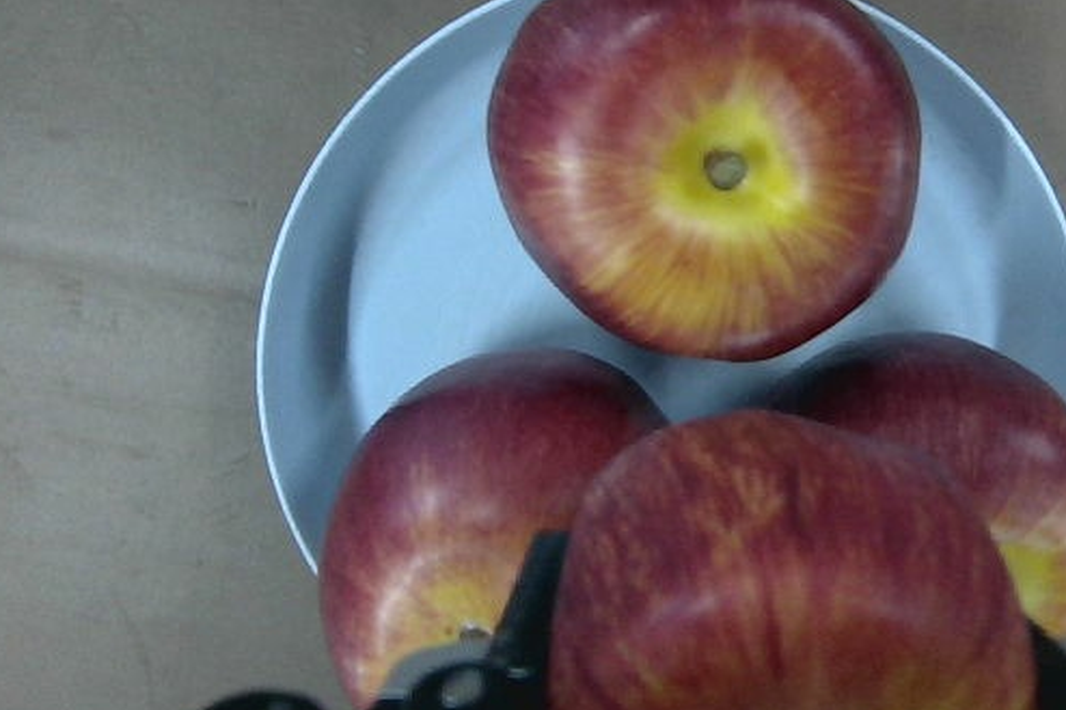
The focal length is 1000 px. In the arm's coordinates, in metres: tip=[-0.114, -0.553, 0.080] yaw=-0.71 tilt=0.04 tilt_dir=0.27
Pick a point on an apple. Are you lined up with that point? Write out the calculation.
Apple: pixel (793, 585)
Spot straight below the gripper: (713, 439)
Error right in the picture ≈ 0.002 m
Error up in the picture ≈ 0.023 m (as if seen from straight overhead; perspective puts the point's pixel below the landing spot)
Picture right, in the arm's axes = (cos(yaw), sin(yaw)) = (cos(-0.71), sin(-0.71)) = (0.758, -0.652)
Picture up, in the arm's axes = (-sin(yaw), cos(yaw)) = (0.652, 0.758)
Move = error right × picture right + error up × picture up = 0.002 × (0.758, -0.652) + 0.023 × (0.652, 0.758) = (0.017, 0.016) m
Goal = tip + move = (-0.114, -0.553) + (0.017, 0.016) = (-0.097, -0.537) m
Length of the move = √(0.017² + 0.016²) = 0.023 m
Lined up (within 0.02 m)? 0.023 ≥ 0.02, so no
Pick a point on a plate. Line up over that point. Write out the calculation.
Plate: pixel (404, 266)
Spot straight below the gripper: (713, 439)
Error right in the picture ≈ -0.070 m
Error up in the picture ≈ 0.044 m
Picture right, in the arm's axes = (cos(yaw), sin(yaw)) = (cos(-0.71), sin(-0.71)) = (0.758, -0.652)
Picture up, in the arm's axes = (-sin(yaw), cos(yaw)) = (0.652, 0.758)
Move = error right × picture right + error up × picture up = -0.070 × (0.758, -0.652) + 0.044 × (0.652, 0.758) = (-0.024, 0.079) m
Goal = tip + move = (-0.114, -0.553) + (-0.024, 0.079) = (-0.138, -0.474) m
Length of the move = √((-0.024)² + 0.079²) = 0.083 m
Already lined up (within 0.02 m)? 0.083 ≥ 0.02, so no
